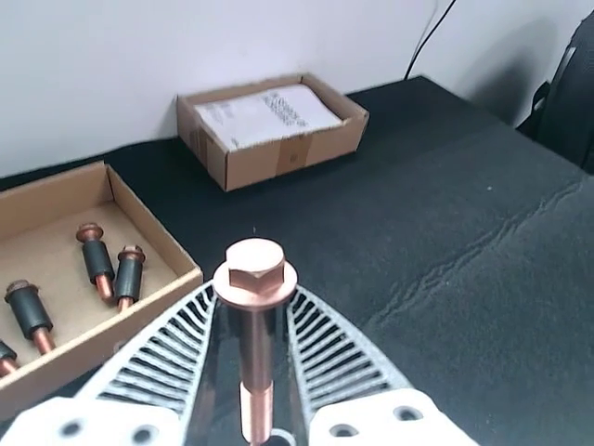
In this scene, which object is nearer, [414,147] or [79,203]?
[79,203]

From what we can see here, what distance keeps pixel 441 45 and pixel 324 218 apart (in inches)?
21.29

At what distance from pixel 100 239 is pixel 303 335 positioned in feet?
1.096

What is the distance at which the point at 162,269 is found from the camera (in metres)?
0.378

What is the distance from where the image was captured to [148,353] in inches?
3.75

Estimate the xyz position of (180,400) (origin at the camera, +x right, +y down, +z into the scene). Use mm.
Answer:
(-21, 36, 84)

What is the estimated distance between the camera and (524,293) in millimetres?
452

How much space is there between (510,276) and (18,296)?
47.2cm

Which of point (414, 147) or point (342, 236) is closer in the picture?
point (342, 236)

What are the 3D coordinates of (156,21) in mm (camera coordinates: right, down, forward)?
(-134, -200, 432)

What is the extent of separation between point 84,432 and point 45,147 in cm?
44.2

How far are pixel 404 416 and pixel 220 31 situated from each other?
49.1cm

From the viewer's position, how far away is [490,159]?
65.8 centimetres

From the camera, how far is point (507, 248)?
1.654 ft

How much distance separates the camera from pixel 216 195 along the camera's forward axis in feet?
1.498

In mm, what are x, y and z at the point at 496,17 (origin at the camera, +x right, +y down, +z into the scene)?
(429, -414, 871)

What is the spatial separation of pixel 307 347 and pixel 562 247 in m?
0.547

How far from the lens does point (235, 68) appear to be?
0.533 metres

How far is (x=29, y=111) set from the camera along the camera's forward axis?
0.407m

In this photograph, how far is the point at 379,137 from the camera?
2.073 feet

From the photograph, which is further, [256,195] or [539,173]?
[539,173]
